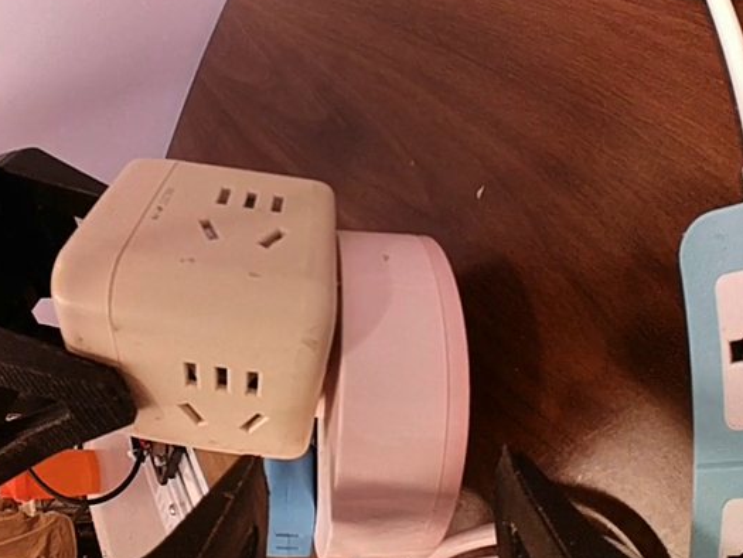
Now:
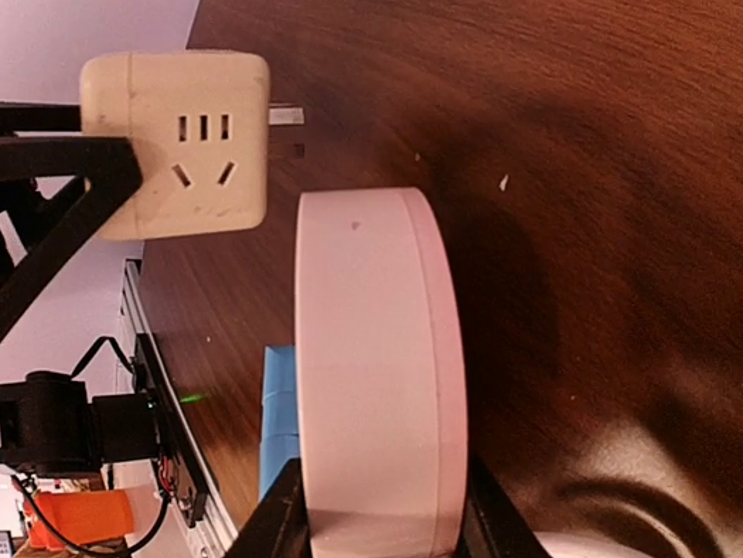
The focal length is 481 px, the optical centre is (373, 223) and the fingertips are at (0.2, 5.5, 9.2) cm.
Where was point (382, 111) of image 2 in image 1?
[388, 121]
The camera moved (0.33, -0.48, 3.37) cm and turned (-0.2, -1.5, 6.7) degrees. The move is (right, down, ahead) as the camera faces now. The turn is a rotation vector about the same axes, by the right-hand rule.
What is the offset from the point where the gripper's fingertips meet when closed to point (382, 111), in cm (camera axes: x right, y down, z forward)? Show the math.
Match in image 1: (388, 121)
Lens distortion: small
Without the rotation = (388, 121) rotated by (0.2, 1.5, -6.7) degrees = (388, 117)
Shift in x = 388 - 382 = 6 px, too small to triangulate
Depth ≈ 18.2 cm
Right of the camera = (x - centre x) × depth / focal length = (382 - 373) × 18.2 / 481 = 0.3 cm
Down from the camera = (y - centre y) × depth / focal length = (111 - 223) × 18.2 / 481 = -4.2 cm
From the fingertips = (right, down, depth) - fingertips = (0.3, -4.2, 18.2) - (0.2, 5.5, 9.2) = (0.1, -9.7, 9.0) cm
If I closed now, would that point be between the fingertips? no
